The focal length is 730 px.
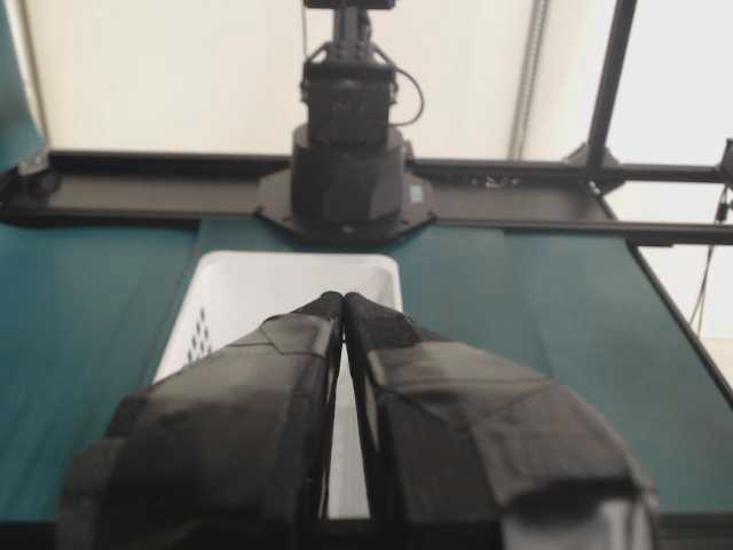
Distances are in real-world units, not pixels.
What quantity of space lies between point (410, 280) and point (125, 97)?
0.87m

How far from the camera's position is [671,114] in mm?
1332

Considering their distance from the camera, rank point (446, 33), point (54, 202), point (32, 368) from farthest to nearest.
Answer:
point (446, 33) → point (54, 202) → point (32, 368)

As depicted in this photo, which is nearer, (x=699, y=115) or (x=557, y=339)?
(x=557, y=339)

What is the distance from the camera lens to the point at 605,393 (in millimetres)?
583

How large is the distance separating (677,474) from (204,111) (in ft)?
3.56

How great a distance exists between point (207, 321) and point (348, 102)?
270 millimetres

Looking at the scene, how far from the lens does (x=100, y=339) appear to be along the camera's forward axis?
0.62 metres

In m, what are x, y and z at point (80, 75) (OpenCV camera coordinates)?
(-0.504, -0.362, 1.345)

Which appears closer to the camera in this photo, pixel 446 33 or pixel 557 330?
pixel 557 330

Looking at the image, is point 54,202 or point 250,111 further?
point 250,111

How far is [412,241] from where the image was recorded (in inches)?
31.08

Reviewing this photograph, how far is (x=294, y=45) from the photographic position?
50.07 inches

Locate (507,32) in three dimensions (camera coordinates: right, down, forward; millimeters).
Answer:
(264, -406, 1243)

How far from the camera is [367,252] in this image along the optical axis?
74.4 centimetres

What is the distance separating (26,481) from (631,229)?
64.2cm

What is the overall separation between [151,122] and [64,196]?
1.875 feet

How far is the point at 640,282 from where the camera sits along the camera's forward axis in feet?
2.40

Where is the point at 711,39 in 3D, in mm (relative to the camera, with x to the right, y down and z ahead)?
(622, -400, 1254)

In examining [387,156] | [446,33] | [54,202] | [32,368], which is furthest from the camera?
[446,33]

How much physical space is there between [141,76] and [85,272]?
71.9cm

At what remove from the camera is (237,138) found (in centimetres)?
138.2

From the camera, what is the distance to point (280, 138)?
4.504 ft
